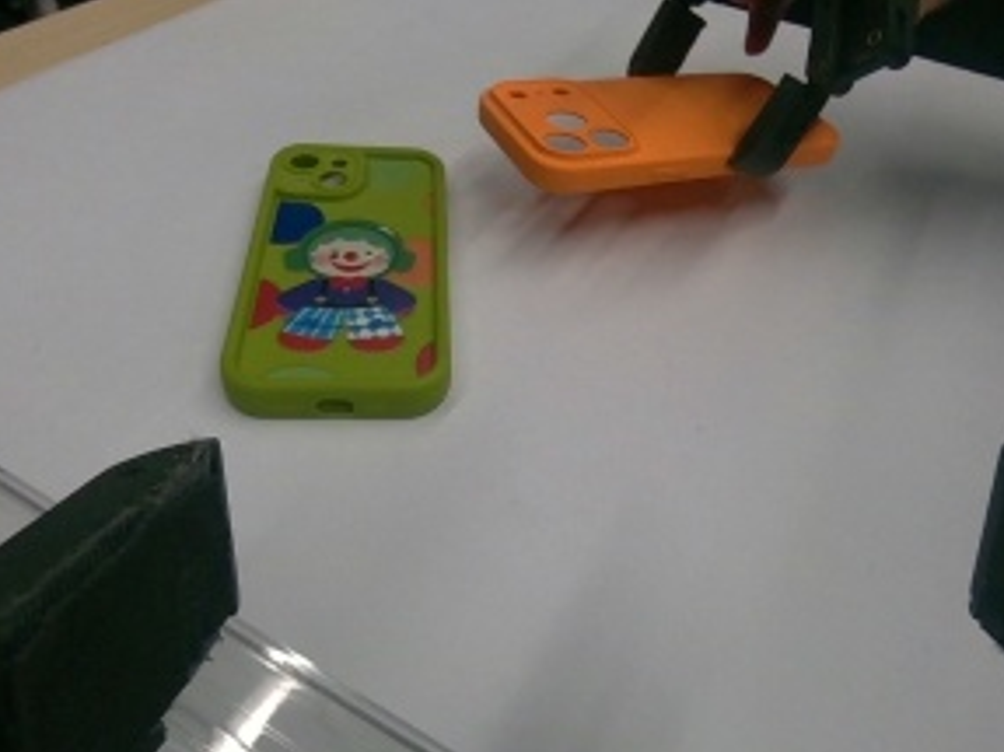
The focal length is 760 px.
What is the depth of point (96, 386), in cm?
25.0
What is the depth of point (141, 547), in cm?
6.9
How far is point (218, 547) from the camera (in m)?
0.08
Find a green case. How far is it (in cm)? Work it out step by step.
Location: (341, 288)
Edge pixels: (243, 281), (446, 281)
Span in the image = 446 - 243 = 203 px
True span ≈ 7.3 cm
Depth = focal length · true span / span in the image = 760 · 7.3 / 203 = 27.3 cm
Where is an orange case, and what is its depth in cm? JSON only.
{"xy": [648, 134], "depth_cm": 31.1}
